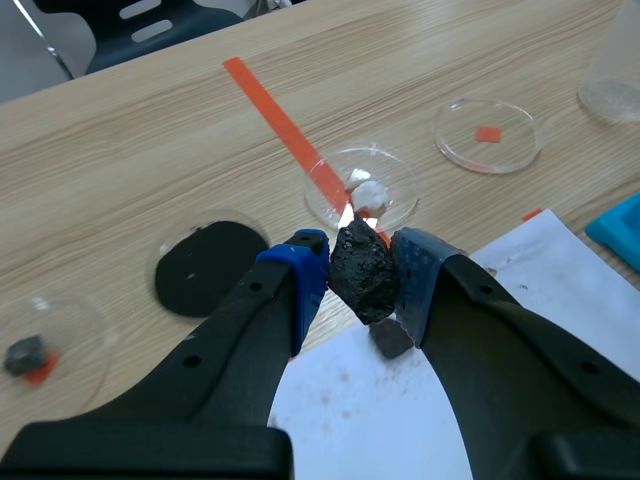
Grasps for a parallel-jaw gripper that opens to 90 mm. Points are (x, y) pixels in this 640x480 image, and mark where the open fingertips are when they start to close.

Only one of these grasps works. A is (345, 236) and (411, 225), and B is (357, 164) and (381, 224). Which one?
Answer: B

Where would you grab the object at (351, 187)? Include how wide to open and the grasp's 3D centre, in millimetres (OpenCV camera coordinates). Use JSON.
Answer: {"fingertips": [[334, 199], [396, 188]], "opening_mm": 50, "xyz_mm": [33, -42, 307]}

